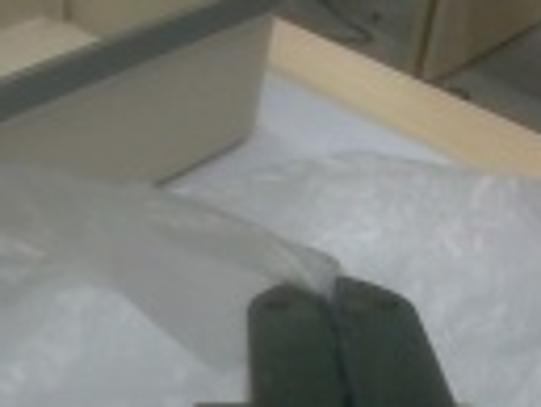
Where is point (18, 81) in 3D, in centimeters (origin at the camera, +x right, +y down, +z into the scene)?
(-9.0, -4.3, 33.0)

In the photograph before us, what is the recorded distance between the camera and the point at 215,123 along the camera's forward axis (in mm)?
440

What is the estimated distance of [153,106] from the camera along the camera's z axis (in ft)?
1.310

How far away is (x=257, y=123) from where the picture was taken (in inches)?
19.11

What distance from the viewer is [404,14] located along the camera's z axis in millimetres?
2312

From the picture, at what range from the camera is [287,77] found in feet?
1.730

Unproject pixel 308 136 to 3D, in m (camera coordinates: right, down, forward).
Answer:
(0.019, -0.034, 0.482)

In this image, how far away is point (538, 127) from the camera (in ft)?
6.386

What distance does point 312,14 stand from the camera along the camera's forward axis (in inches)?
89.60

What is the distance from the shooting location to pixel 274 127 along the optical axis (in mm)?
483

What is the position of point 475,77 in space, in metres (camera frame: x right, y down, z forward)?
(0.458, -0.276, 2.089)

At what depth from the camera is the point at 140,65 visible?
380 mm
